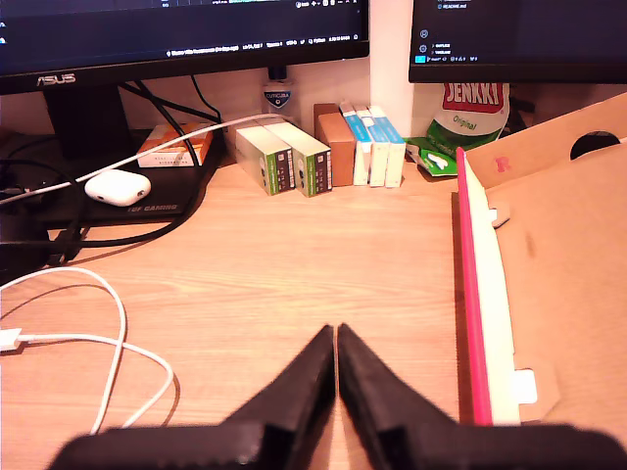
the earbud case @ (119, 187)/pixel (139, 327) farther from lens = earbud case @ (119, 187)
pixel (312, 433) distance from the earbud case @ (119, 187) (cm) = 42.5
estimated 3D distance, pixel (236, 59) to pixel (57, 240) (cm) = 25.5
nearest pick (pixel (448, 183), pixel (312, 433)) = pixel (312, 433)
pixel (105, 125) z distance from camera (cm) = 53.1
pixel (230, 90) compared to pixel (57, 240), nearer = pixel (57, 240)
